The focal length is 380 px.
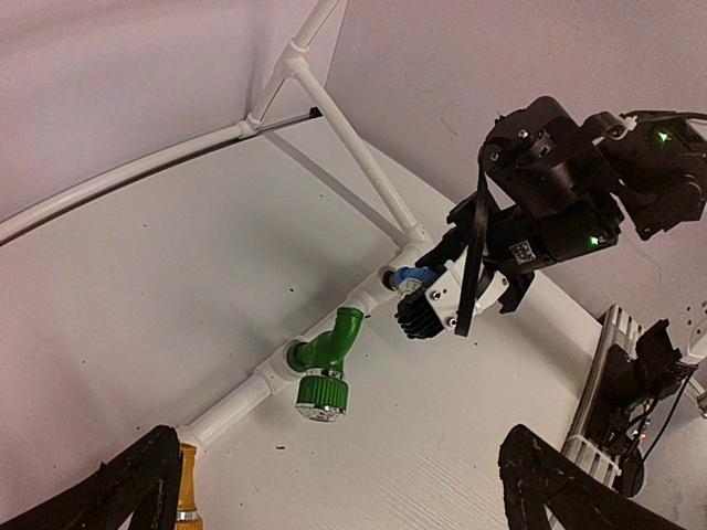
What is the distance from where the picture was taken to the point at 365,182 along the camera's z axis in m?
0.645

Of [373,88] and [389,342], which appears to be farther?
[373,88]

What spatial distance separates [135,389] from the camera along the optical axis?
12.79 inches

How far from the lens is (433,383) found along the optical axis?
0.416 metres

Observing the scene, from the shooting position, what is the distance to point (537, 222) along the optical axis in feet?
0.846

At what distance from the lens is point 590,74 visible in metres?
0.438

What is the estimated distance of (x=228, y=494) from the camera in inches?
11.20

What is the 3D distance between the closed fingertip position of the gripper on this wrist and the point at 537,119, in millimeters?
214

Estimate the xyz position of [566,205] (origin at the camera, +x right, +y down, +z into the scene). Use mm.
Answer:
(153, -36, 227)

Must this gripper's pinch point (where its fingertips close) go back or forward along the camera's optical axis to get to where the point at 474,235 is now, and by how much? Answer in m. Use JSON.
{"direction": "forward", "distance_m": 0.194}

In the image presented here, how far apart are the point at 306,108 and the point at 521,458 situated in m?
0.823

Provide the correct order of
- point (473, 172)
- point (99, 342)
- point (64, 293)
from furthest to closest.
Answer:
point (473, 172) → point (64, 293) → point (99, 342)

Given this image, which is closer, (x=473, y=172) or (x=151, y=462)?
(x=151, y=462)

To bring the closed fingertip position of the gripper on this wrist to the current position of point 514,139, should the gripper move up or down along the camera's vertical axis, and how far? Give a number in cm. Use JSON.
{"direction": "up", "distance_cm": 12.7}

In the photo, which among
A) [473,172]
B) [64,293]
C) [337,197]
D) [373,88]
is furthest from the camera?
[373,88]

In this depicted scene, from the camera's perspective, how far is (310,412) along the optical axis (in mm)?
258

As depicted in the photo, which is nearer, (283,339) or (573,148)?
(573,148)

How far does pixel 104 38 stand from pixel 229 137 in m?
0.299

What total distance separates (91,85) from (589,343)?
855 millimetres

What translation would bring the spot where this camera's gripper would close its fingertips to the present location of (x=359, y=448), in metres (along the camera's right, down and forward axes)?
(0.016, 0.139, 0.251)

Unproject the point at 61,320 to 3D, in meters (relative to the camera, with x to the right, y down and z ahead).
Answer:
(-0.324, 0.072, 0.344)

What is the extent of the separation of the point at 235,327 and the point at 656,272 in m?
0.659

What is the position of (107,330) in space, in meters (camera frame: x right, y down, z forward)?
(-0.262, 0.080, 0.356)

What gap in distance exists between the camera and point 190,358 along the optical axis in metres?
0.366

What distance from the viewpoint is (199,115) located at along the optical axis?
59.0 cm

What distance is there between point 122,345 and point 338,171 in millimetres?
451

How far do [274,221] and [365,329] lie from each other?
20.5 centimetres
